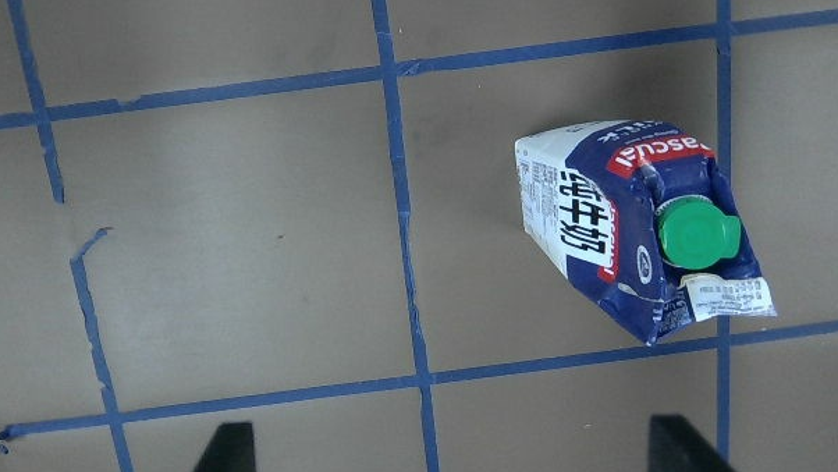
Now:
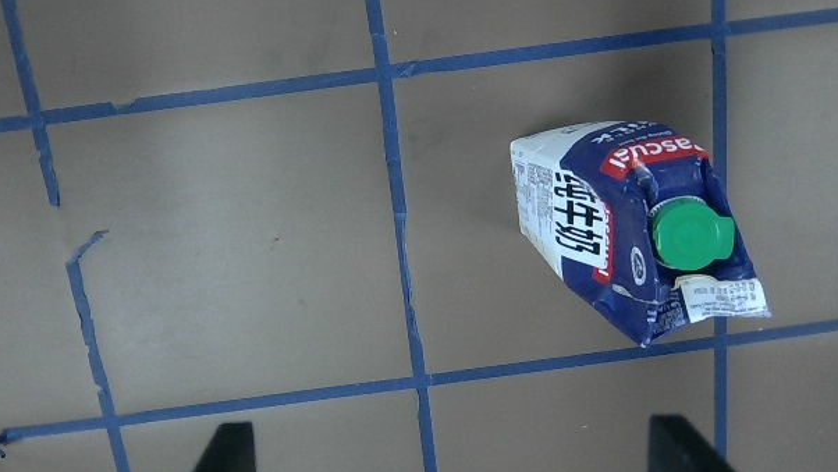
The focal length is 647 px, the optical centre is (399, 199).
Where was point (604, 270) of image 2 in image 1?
[610, 269]
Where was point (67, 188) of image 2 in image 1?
[72, 185]
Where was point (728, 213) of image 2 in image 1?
[735, 212]
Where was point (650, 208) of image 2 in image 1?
[656, 206]
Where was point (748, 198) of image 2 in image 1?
[752, 198]
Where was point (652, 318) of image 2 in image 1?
[657, 316]
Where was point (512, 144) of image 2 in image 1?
[517, 142]
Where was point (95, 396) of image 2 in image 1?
[98, 392]
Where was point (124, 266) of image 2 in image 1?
[128, 263]
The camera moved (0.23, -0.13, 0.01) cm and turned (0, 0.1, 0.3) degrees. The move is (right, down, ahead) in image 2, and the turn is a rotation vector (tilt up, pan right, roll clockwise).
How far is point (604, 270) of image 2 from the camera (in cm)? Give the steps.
In image 1: (610, 269)
Lens distortion: small
Without the rotation = (610, 269) rotated by (0, -0.1, -0.3) degrees = (609, 268)
Disparity in x = 609 - 604 = 5 px, too small to triangulate
Depth ≈ 33.4 cm
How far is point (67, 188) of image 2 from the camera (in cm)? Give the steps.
In image 1: (72, 185)
Lens distortion: small
Without the rotation = (72, 185) rotated by (0, -0.1, -0.3) degrees = (71, 187)
Disparity in x = 71 - 67 = 4 px, too small to triangulate
Depth ≈ 46.2 cm
